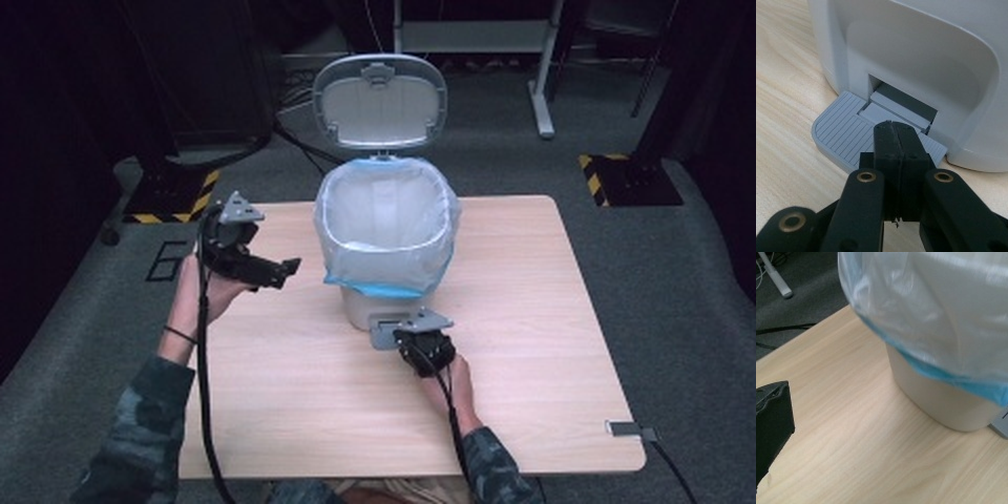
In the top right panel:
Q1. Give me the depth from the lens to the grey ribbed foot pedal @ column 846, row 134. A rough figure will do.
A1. I'd say 12 centimeters.

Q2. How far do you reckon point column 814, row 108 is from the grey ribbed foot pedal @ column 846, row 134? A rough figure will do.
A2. They're about 4 centimeters apart.

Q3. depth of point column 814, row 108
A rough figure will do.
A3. Roughly 14 centimeters from the viewpoint.

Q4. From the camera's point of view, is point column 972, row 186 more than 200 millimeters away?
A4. No

